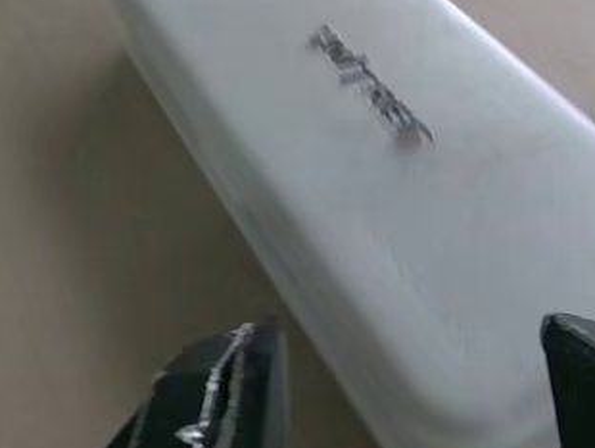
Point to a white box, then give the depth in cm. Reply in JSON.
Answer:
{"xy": [423, 175], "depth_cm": 16.9}

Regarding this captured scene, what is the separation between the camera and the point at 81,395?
0.573ft

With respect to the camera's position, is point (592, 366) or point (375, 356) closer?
point (592, 366)

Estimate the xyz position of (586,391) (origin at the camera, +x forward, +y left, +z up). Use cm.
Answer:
(8.1, -3.2, -1.8)

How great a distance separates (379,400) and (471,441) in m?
0.022

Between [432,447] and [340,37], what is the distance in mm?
119

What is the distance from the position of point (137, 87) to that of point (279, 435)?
0.186 meters

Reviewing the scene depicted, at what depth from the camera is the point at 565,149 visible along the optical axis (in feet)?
0.560

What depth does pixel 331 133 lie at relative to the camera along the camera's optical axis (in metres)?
0.183

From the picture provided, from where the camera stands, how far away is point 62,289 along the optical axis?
0.195 meters

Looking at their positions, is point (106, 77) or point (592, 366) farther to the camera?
point (106, 77)

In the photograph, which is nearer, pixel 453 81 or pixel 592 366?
pixel 592 366

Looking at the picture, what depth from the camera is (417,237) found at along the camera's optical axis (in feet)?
0.517

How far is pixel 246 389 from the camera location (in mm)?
74

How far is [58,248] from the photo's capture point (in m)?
0.204

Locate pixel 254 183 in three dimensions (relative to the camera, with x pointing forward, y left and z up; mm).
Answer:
(180, 10, 9)

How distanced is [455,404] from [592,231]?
0.050 meters

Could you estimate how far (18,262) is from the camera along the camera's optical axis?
203 millimetres
